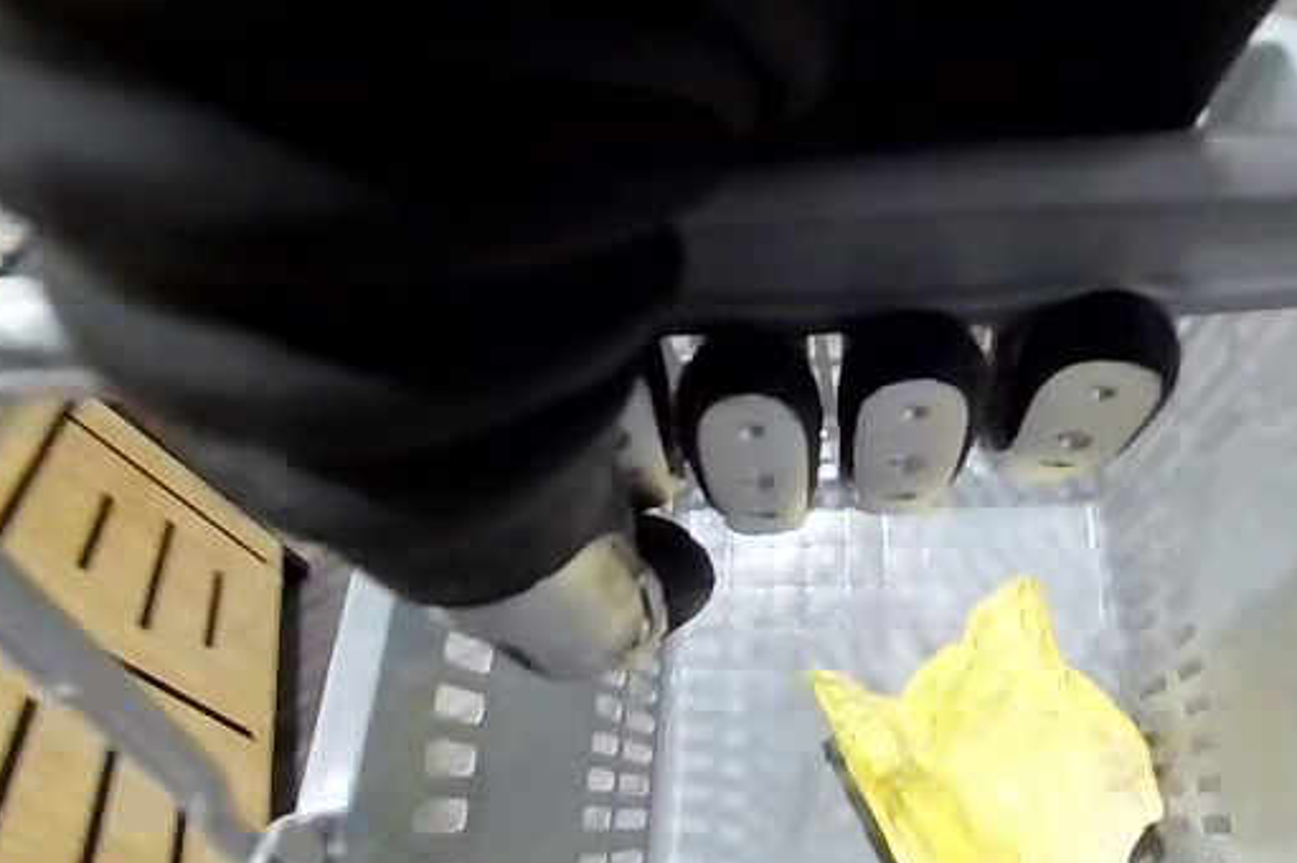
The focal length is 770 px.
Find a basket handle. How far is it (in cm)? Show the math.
Position in the image: (1029, 214)
Edges: (1120, 141), (1126, 285)
Size in pixels = √((1126 − 1120)² + (285 − 141)²) = 144 px
True size ≈ 1.4 cm
Depth = focal length × true size / size in pixels = 770 × 1.4 / 144 = 7.5 cm
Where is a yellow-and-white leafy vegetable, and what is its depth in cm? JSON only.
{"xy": [1029, 841], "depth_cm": 28.7}
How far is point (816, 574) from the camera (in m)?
0.371
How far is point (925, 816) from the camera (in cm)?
30.1
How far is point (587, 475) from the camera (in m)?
0.070
